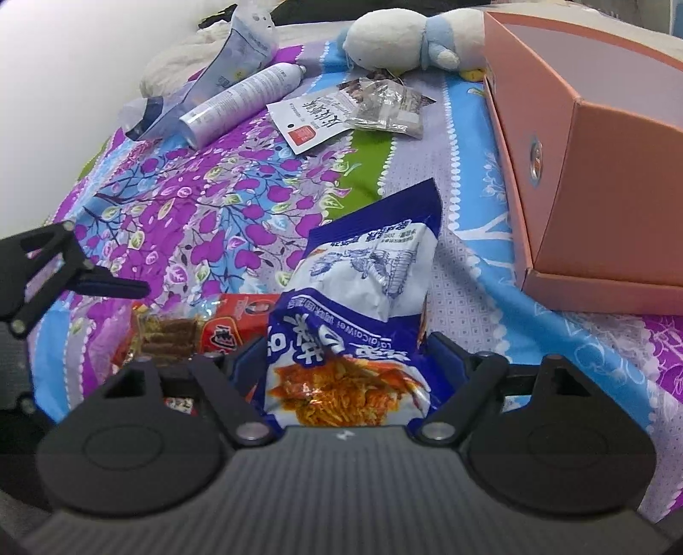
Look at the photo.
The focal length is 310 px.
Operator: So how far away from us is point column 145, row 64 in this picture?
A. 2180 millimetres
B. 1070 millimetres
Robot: B.
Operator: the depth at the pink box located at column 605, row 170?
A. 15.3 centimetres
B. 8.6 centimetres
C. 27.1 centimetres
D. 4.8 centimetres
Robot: B.
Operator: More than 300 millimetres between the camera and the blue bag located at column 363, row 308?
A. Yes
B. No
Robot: B.
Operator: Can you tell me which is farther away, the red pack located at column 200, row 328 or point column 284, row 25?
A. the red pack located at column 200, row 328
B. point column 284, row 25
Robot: B.
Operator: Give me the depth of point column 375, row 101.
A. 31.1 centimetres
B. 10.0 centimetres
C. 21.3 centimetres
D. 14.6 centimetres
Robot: A.
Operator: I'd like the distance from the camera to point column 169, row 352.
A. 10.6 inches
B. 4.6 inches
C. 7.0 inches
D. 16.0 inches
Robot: C.
